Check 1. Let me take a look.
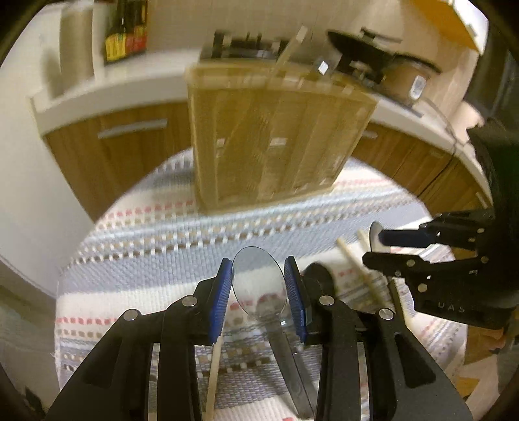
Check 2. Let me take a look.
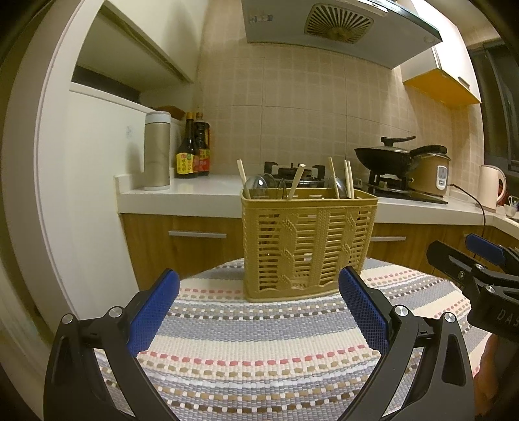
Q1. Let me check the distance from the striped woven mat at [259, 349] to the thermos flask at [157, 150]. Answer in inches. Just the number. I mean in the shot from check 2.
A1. 18.0

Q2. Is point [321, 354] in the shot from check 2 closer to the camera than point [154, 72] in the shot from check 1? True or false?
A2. true

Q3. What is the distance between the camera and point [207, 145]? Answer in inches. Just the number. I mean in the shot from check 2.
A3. 31.8

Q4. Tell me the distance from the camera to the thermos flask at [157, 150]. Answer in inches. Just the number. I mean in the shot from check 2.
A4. 16.5

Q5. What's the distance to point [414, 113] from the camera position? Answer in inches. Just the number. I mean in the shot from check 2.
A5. 33.1

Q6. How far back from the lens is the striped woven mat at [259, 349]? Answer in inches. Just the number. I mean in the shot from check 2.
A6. 7.0

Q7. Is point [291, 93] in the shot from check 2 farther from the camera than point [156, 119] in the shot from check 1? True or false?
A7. true

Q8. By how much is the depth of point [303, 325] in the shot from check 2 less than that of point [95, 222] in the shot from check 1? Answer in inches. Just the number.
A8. 8.1

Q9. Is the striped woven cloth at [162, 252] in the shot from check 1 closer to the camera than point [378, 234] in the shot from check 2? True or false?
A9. true

